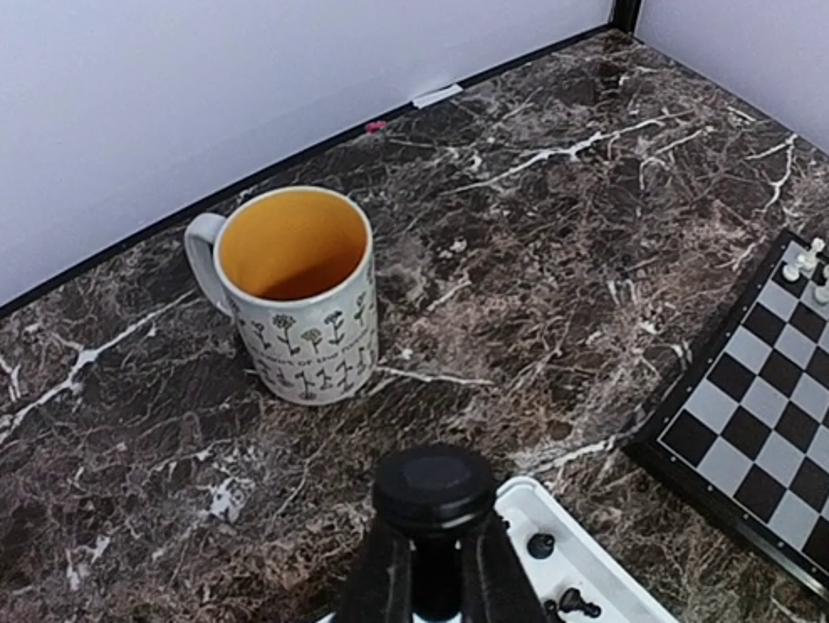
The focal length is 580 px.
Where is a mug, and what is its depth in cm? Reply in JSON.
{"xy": [287, 266], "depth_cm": 36.4}
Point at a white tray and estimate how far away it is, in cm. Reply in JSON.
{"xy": [581, 565], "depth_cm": 28.1}
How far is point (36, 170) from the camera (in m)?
0.391
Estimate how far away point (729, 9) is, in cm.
67.2
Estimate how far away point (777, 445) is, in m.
0.321
